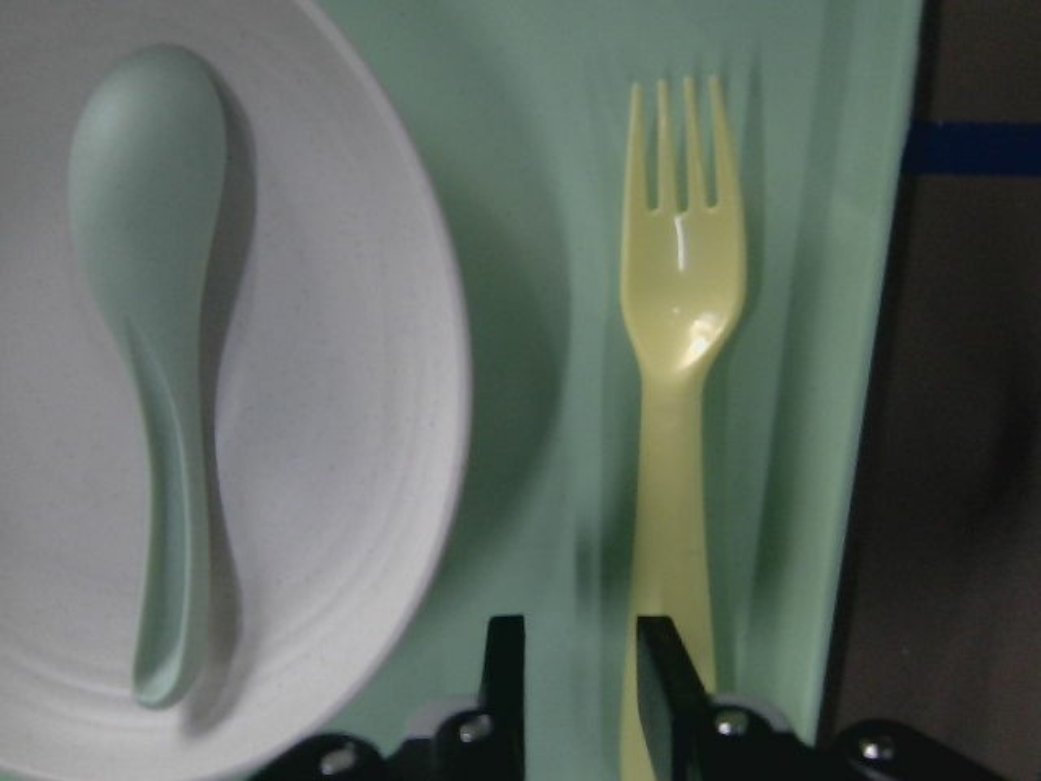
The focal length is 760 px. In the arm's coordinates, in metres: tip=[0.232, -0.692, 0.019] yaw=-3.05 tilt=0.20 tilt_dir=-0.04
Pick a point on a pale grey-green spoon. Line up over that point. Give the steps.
Pale grey-green spoon: at (147, 166)
Going straight down, the gripper lands at: (588, 636)
Offset right in the image ~ -0.092 m
Offset up in the image ~ 0.110 m
Image right, in the arm's axes = (cos(yaw), sin(yaw)) = (cos(-3.05), sin(-3.05)) = (-0.996, -0.091)
Image up, in the arm's axes = (-sin(yaw), cos(yaw)) = (0.091, -0.996)
Move = offset right * image right + offset up * image up = -0.092 * (-0.996, -0.091) + 0.110 * (0.091, -0.996) = (0.102, -0.101) m
New position = tip + move = (0.232, -0.692) + (0.102, -0.101) = (0.334, -0.793) m
Distance to move = sqrt(0.102**2 + (-0.101)**2) = 0.144 m
Lined up before the move (within 0.02 m)? 0.144 >= 0.02, so no
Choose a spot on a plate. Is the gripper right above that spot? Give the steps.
Plate: at (337, 349)
Going straight down, the gripper lands at: (588, 636)
Offset right in the image ~ -0.055 m
Offset up in the image ~ 0.068 m
Image right, in the arm's axes = (cos(yaw), sin(yaw)) = (cos(-3.05), sin(-3.05)) = (-0.996, -0.091)
Image up, in the arm's axes = (-sin(yaw), cos(yaw)) = (0.091, -0.996)
Move = offset right * image right + offset up * image up = -0.055 * (-0.996, -0.091) + 0.068 * (0.091, -0.996) = (0.061, -0.063) m
New position = tip + move = (0.232, -0.692) + (0.061, -0.063) = (0.293, -0.755) m
Distance to move = sqrt(0.061**2 + (-0.063)**2) = 0.088 m
Lined up (within 0.02 m)? 0.088 >= 0.02, so no
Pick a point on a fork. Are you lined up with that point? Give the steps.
Fork: at (680, 248)
Going straight down, the gripper lands at: (588, 636)
Offset right in the image ~ 0.022 m
Offset up in the image ~ 0.087 m
Image right, in the arm's axes = (cos(yaw), sin(yaw)) = (cos(-3.05), sin(-3.05)) = (-0.996, -0.091)
Image up, in the arm's axes = (-sin(yaw), cos(yaw)) = (0.091, -0.996)
Move = offset right * image right + offset up * image up = 0.022 * (-0.996, -0.091) + 0.087 * (0.091, -0.996) = (-0.014, -0.089) m
New position = tip + move = (0.232, -0.692) + (-0.014, -0.089) = (0.218, -0.781) m
Distance to move = sqrt((-0.014)**2 + (-0.089)**2) = 0.090 m
Lined up (within 0.02 m)? 0.090 >= 0.02, so no
